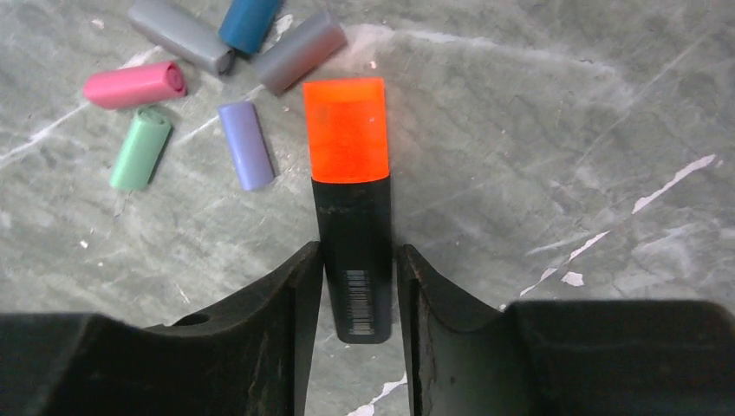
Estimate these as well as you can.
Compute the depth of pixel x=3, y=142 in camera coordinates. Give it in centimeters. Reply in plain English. The camera is separated from pixel x=3, y=142 by 14.8 centimeters.
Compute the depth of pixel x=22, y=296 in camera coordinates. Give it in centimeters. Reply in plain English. The camera is separated from pixel x=22, y=296 by 17.8 centimeters.
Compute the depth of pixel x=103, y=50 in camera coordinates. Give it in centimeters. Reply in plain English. The camera is separated from pixel x=103, y=50 by 13.2 centimeters.
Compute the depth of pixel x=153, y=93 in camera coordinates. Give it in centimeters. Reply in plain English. The camera is separated from pixel x=153, y=93 by 12.8 centimeters.
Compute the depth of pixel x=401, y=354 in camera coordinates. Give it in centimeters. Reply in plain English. The camera is separated from pixel x=401, y=354 by 17.3 centimeters.
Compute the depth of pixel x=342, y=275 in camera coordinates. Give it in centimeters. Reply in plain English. The camera is separated from pixel x=342, y=275 by 14.3 centimeters.
